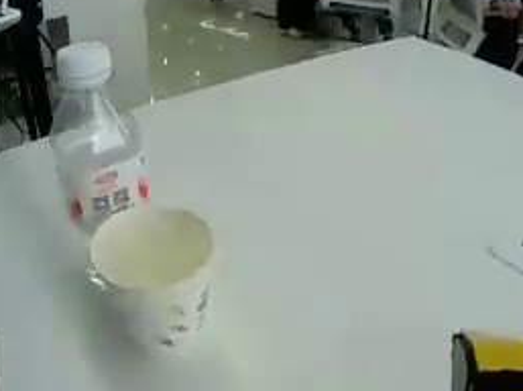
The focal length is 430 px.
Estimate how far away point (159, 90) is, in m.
2.492
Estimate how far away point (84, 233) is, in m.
0.272
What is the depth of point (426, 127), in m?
0.532
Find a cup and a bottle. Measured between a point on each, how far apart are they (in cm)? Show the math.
Cup: pixel (149, 255), depth ~ 23.5 cm
Bottle: pixel (96, 139), depth ~ 24.7 cm
Gap across the image ~ 7.4 cm
Depth gap = 24.7 - 23.5 = 1.2 cm
Straight-line distance = sqrt(gap across the image**2 + depth gap**2) = sqrt(7.4**2 + 1.2**2) = 7.5 cm
